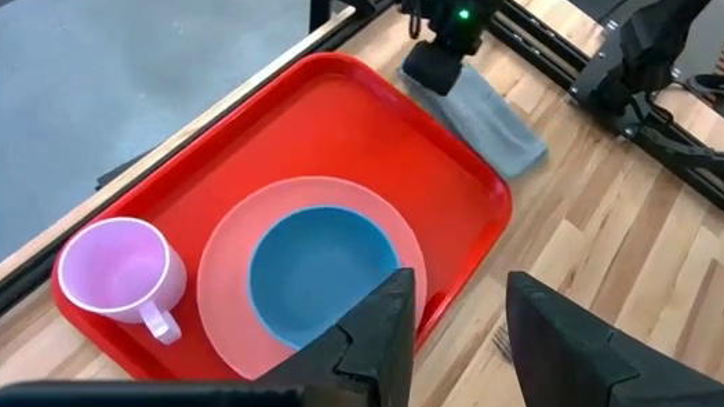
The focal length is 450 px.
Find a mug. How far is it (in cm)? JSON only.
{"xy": [111, 271], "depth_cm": 44.3}
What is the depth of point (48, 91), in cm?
136.2
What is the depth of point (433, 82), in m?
0.510
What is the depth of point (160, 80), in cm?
147.0
